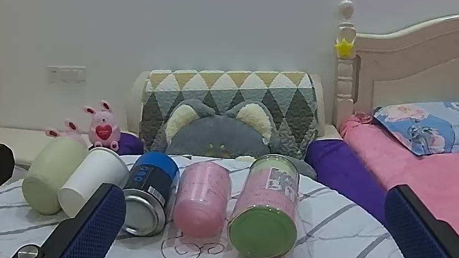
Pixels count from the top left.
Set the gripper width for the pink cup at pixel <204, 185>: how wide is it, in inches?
about 2.1 in

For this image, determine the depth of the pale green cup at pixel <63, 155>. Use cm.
about 35.1 cm

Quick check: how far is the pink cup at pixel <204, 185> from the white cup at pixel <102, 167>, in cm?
about 13.8 cm

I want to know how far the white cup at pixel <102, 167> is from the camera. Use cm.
about 34.5 cm

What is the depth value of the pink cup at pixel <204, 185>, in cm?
about 31.8 cm

